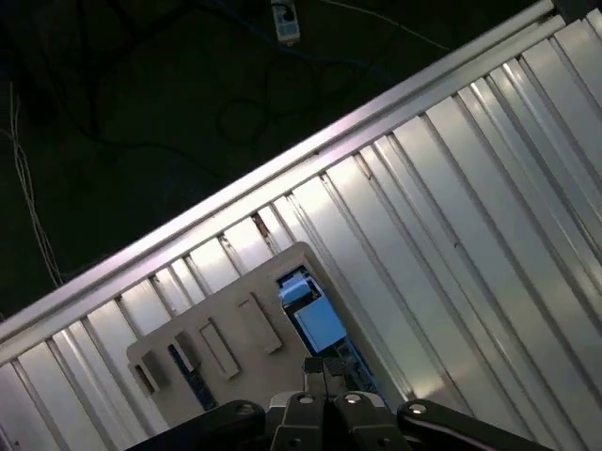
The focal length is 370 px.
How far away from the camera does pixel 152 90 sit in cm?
122.4

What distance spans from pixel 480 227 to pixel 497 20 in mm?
1225

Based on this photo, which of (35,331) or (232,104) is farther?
(232,104)

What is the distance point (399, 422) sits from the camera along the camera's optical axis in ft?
0.371

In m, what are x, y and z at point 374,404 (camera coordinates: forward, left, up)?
(0.117, -0.024, -0.055)

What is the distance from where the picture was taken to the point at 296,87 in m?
1.229

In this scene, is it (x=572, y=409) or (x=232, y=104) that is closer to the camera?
(x=572, y=409)

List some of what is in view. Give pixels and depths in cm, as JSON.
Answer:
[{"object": "disk", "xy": [314, 319], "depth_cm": 21.3}]

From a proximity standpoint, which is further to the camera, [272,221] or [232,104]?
[232,104]

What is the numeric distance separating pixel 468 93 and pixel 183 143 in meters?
1.014

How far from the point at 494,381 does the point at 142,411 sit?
1.155 feet

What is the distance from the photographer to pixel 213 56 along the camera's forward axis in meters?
1.227

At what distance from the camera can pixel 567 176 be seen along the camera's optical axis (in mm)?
380

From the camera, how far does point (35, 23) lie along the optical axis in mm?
1233

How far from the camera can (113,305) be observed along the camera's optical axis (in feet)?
1.213

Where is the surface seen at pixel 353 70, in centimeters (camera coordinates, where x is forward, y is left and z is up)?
(123.4, -17.9, 53.3)

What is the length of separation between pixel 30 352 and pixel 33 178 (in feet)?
3.582

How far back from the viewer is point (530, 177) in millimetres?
381
